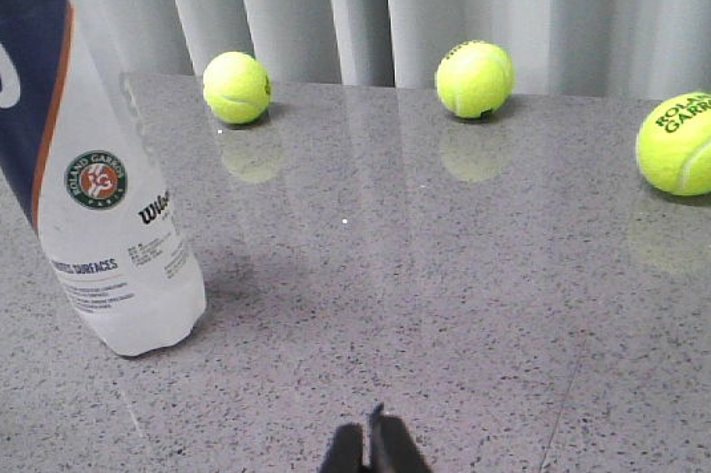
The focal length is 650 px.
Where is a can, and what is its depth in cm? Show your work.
Location: (89, 211)
Endpoints: (11, 187), (138, 133)
Span in the image = sqrt((138 - 11)**2 + (187 - 133)**2) = 138 px
Actual span ~ 6.4 cm
Depth = focal length * actual span / span in the image = 650 * 6.4 / 138 = 30.1 cm
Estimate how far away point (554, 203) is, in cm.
46.6
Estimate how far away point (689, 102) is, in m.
0.424
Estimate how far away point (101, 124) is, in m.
0.303
